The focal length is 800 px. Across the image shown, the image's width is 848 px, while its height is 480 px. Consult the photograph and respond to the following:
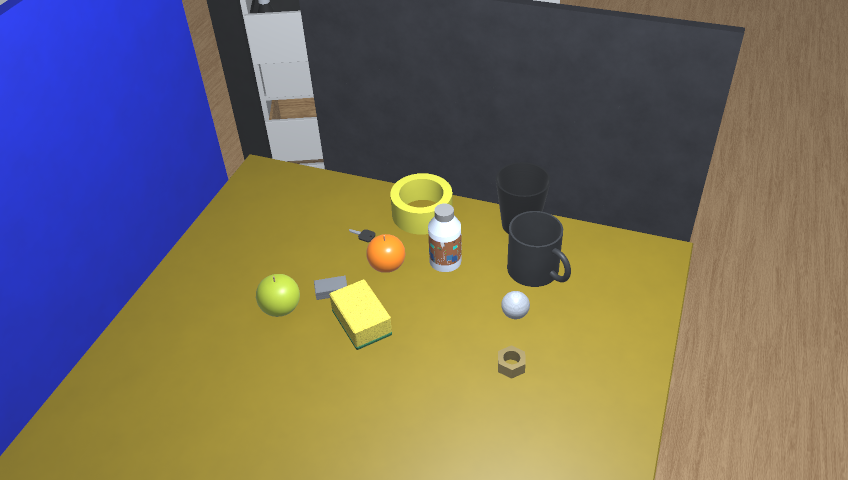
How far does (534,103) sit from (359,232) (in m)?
0.482

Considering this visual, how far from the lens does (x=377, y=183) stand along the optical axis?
147.3 centimetres

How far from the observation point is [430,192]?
4.656 feet

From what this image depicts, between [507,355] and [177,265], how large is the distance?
572 millimetres

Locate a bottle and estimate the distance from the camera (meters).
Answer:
[444, 239], 1.252 meters

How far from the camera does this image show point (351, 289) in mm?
1225

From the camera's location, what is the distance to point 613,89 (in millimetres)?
1527

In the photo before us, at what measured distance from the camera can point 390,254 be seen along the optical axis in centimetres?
126.7

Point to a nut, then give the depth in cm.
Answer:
(511,355), 116.1 cm

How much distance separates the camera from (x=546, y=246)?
121.2 centimetres

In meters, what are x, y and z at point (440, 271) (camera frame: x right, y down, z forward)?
(0.027, 0.051, 1.303)

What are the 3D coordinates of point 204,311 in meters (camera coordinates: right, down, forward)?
(-0.343, 0.112, 1.258)

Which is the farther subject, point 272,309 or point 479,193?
point 479,193

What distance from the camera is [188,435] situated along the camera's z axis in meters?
1.094

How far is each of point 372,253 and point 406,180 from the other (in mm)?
186

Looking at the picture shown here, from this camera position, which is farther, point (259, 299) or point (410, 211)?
point (410, 211)

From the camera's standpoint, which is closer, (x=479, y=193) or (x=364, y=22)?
(x=364, y=22)

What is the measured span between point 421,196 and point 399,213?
8.8 centimetres

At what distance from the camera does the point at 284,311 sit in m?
1.216
